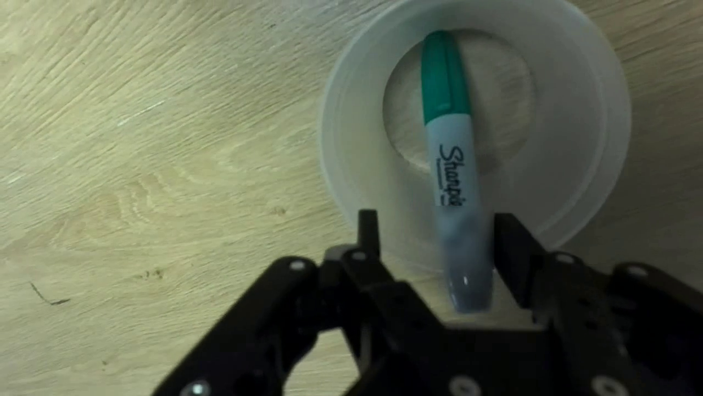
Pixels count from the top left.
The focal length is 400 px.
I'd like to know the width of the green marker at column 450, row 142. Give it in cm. 2.0 cm.
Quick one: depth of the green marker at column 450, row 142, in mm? 181 mm.
